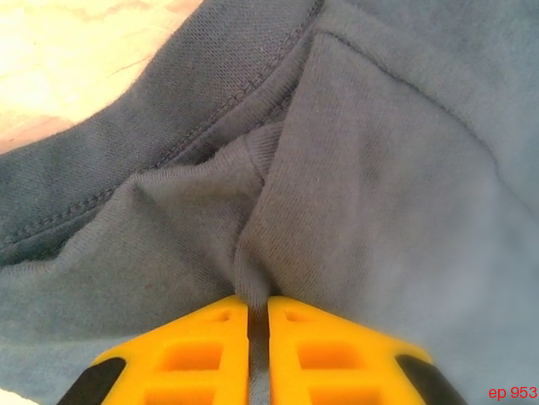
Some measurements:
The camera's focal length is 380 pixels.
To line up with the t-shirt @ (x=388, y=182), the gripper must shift right.
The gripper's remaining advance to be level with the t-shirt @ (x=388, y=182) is 1 centimeter.
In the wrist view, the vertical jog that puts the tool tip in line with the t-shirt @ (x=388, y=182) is 3 centimeters up.
